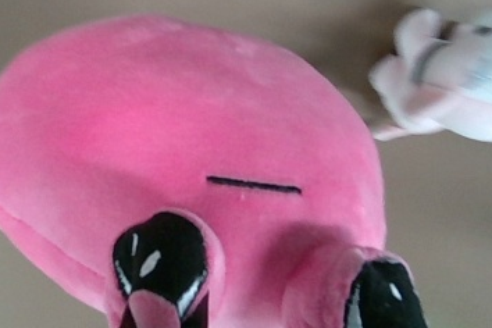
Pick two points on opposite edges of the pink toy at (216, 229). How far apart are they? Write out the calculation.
Actual span ≈ 12.9 cm
Endpoints: (55, 281), (381, 178)
Apparent span = √((381 - 55)² + (281 - 178)²) = 342 px
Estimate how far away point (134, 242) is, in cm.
15.3
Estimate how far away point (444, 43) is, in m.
0.460
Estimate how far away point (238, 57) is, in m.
0.212
